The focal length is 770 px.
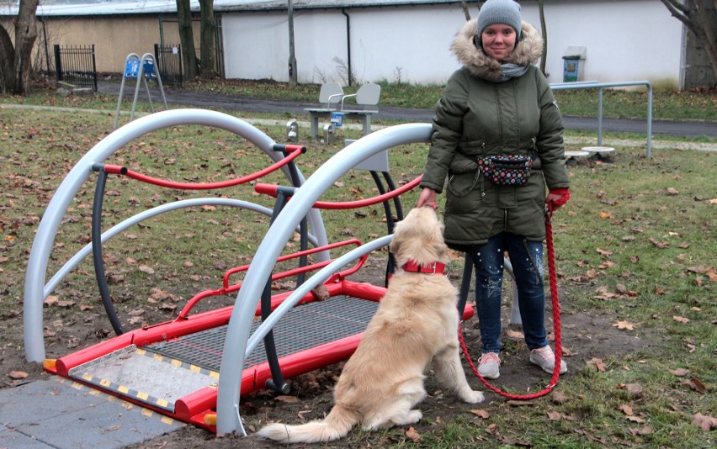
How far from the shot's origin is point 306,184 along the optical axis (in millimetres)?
3688

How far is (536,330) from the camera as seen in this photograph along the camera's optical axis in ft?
13.8

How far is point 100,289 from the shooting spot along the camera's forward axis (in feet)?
14.7

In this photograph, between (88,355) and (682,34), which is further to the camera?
(682,34)

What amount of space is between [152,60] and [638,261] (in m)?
11.8

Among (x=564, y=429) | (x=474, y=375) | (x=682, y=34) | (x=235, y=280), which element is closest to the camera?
(x=564, y=429)

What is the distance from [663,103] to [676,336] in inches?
678

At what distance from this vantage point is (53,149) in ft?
37.1

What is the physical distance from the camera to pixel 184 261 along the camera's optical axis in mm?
6555

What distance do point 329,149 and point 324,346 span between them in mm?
8115

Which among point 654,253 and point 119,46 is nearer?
point 654,253

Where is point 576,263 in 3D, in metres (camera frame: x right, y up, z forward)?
(1.82, -0.33, 6.40)

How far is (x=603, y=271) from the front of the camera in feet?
20.3

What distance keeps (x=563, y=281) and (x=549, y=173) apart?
90.9 inches

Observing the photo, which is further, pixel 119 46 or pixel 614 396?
pixel 119 46

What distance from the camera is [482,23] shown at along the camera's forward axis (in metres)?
3.79

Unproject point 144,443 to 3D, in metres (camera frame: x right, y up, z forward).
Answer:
(-0.97, -0.99, 3.48)

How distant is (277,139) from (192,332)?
27.9ft

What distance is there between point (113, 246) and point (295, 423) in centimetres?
378

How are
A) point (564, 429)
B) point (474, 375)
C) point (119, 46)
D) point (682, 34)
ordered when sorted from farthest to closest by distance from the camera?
point (119, 46) > point (682, 34) > point (474, 375) > point (564, 429)

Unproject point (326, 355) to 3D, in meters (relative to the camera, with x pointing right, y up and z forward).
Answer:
(-0.18, -0.74, 4.34)

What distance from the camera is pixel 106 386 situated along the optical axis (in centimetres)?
405

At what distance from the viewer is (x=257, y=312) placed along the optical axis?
509cm
